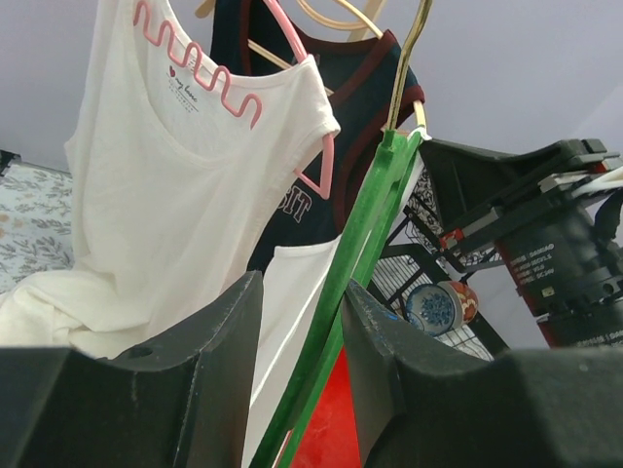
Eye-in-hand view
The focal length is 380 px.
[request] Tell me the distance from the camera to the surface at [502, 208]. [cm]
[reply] 24.3
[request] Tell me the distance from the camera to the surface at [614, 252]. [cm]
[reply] 21.9
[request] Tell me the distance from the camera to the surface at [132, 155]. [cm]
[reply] 48.6
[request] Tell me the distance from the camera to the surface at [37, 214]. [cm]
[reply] 67.4
